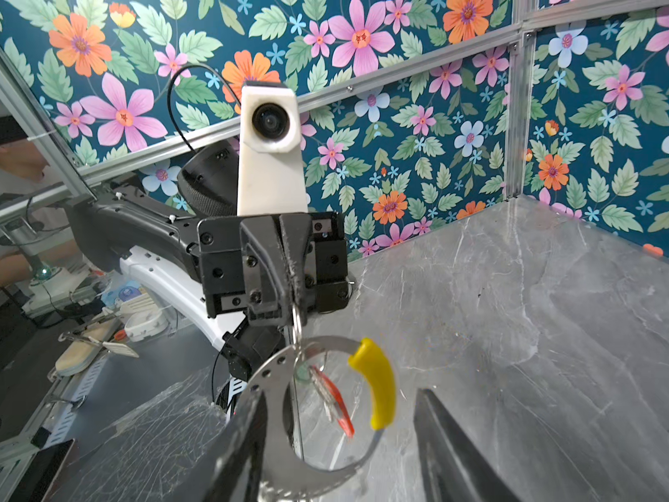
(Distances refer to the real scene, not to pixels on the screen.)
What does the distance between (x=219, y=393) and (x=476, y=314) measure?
502mm

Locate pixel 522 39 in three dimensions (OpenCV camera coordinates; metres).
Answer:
(0.436, -0.462, 0.635)

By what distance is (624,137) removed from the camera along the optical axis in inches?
20.87

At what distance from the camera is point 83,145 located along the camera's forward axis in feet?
1.856

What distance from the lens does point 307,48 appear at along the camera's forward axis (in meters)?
0.578

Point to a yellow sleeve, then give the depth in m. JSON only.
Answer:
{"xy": [374, 387], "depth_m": 0.115}

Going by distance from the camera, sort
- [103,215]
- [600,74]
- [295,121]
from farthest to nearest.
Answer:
[600,74] → [103,215] → [295,121]

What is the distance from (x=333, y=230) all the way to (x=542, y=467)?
37.8 cm

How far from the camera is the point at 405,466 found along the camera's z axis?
0.065 meters

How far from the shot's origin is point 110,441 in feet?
1.746

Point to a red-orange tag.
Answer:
[331,397]

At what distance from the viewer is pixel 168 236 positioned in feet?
1.088

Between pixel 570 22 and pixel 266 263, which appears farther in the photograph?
pixel 570 22

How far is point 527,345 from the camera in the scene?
0.457 metres

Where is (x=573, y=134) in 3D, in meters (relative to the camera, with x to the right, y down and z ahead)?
(0.544, -0.248, 0.624)

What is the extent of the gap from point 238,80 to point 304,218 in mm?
533

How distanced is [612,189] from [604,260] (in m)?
0.159

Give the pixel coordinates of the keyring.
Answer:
(273, 383)

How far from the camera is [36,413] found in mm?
640
